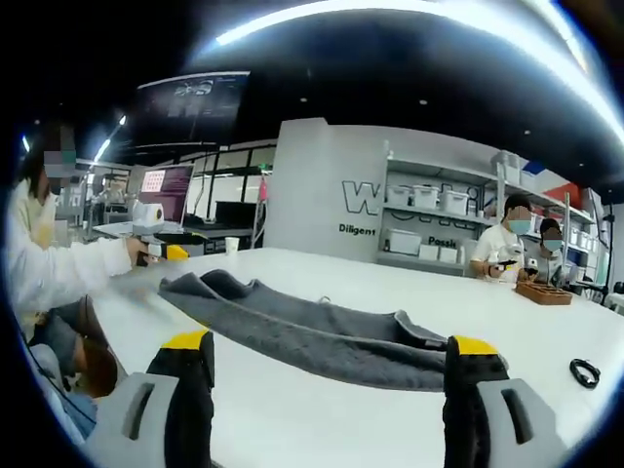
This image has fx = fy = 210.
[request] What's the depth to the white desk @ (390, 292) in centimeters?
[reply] 66.7
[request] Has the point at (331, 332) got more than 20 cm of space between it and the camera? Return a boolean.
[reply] true
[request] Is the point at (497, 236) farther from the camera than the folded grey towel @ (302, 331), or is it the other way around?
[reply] point at (497, 236)
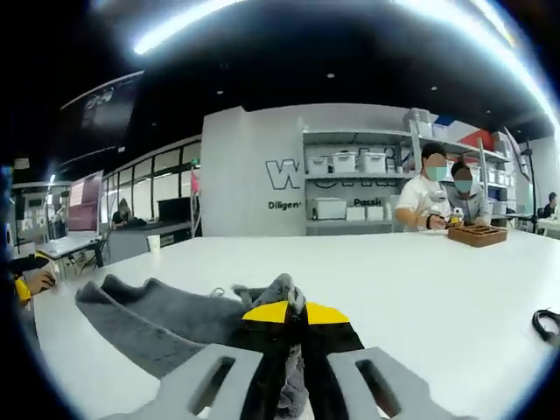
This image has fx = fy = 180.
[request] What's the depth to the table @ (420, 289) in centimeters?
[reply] 33.1
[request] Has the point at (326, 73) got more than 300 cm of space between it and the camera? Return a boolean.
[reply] false
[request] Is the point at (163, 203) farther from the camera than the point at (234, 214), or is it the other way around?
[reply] point at (163, 203)
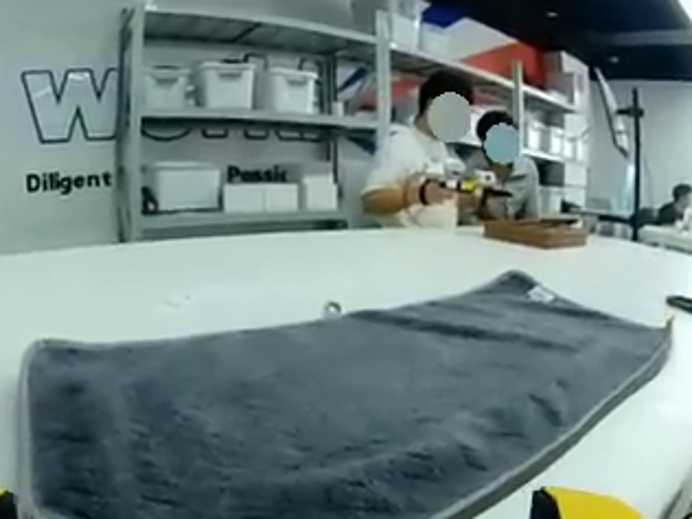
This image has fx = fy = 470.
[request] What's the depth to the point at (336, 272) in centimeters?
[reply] 84.1
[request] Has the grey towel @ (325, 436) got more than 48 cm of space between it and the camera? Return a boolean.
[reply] false
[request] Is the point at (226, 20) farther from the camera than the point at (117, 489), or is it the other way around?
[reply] point at (226, 20)
